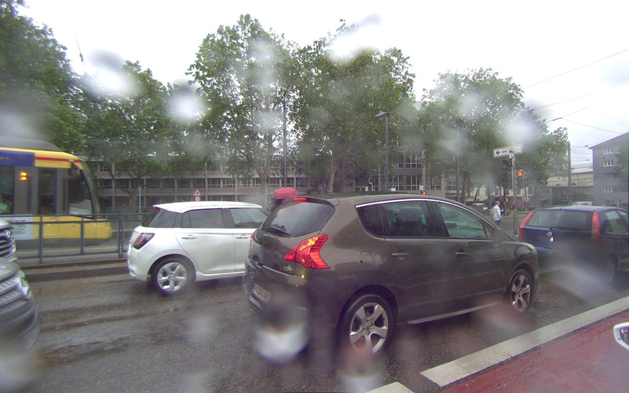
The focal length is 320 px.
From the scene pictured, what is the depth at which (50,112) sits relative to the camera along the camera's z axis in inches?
995

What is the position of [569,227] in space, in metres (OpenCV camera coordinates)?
(4.92, 0.53, 6.30)

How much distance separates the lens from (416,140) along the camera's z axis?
164 ft

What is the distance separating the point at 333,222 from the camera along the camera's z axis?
297 centimetres

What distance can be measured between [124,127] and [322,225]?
160 feet

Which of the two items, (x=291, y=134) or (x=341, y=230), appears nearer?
(x=341, y=230)

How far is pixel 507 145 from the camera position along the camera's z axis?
16.3 meters

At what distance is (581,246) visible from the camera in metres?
6.08

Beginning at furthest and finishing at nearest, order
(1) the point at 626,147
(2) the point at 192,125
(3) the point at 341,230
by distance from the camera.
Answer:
(1) the point at 626,147
(2) the point at 192,125
(3) the point at 341,230

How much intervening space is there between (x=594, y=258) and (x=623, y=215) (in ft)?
2.95

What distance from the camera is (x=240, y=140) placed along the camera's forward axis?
32540mm

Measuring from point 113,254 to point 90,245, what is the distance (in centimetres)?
50

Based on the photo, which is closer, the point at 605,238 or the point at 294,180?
the point at 605,238

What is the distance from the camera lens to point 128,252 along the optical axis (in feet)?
16.4

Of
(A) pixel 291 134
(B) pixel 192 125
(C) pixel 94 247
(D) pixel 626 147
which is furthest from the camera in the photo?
(D) pixel 626 147

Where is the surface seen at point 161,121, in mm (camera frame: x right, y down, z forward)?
(-21818, -10479, 45113)

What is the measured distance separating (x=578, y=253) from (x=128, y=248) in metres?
7.92

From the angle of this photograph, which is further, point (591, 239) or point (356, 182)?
point (356, 182)

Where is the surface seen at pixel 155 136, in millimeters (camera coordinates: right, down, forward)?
(-23764, -8828, 47368)

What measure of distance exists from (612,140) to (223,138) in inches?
3336

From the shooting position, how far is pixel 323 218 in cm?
297

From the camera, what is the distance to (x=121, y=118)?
44.6m

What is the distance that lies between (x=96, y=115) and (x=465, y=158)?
163 feet
